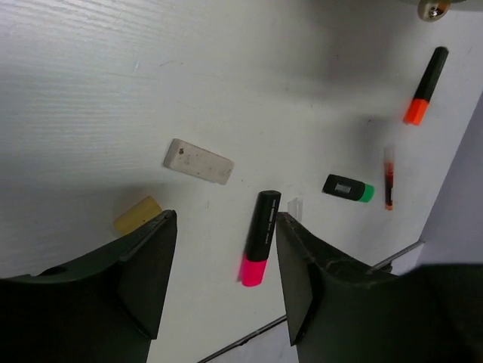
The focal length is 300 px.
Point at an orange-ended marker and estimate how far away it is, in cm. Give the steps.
Pixel: (415, 115)
Edge pixels: (411, 123), (444, 48)
Size in pixels = sqrt((444 - 411)^2 + (123 - 48)^2) = 82 px
Physical size ≈ 10.6 cm
Distance = focal length * physical size / size in pixels = 300 * 10.6 / 82 = 38.8 cm
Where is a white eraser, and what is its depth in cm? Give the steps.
Pixel: (185, 158)
Edge pixels: (193, 175), (204, 149)
Size in pixels = sqrt((204 - 193)^2 + (175 - 149)^2) = 28 px
Physical size ≈ 2.1 cm
Distance = focal length * physical size / size in pixels = 300 * 2.1 / 28 = 22.5 cm
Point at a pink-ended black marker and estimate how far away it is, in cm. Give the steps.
Pixel: (262, 228)
Edge pixels: (249, 235), (271, 240)
Size in pixels = sqrt((271 - 249)^2 + (240 - 235)^2) = 23 px
Physical size ≈ 2.3 cm
Distance = focal length * physical size / size in pixels = 300 * 2.3 / 23 = 30.0 cm
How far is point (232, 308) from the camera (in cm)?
33.5
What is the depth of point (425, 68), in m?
0.40
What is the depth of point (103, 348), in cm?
7.4
